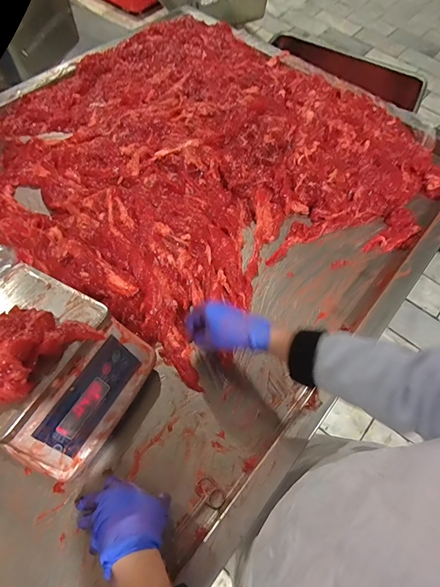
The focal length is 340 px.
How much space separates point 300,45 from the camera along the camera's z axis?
1495 mm

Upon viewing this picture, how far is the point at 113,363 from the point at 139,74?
2.694 ft

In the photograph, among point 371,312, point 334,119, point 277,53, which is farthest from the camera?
point 277,53

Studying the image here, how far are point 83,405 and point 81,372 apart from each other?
50 millimetres

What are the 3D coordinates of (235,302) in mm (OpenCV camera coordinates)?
(28, 21, 647)

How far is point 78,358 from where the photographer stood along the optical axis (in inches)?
17.42

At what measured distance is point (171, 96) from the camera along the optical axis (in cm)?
91.2

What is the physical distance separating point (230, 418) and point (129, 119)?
2.331 ft

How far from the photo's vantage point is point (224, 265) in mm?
682

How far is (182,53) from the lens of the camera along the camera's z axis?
38.51 inches

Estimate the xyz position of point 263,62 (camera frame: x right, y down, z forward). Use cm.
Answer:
(12.0, -64.0, 100.5)

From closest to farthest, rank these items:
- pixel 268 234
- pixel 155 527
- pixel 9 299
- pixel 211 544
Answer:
1. pixel 155 527
2. pixel 211 544
3. pixel 9 299
4. pixel 268 234

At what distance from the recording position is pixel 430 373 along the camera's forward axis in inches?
13.33

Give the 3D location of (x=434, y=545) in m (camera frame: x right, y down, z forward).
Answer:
(0.110, 0.130, 0.165)

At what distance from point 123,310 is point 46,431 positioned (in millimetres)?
238

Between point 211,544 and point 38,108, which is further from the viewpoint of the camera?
point 38,108

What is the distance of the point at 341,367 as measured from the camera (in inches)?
15.87

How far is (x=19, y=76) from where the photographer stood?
1.82 metres

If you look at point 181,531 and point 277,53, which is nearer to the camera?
point 181,531

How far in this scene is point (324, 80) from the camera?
3.167 feet

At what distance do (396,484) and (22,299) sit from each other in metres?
0.48

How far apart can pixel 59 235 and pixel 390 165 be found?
748 mm

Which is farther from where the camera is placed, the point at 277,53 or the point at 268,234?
the point at 277,53
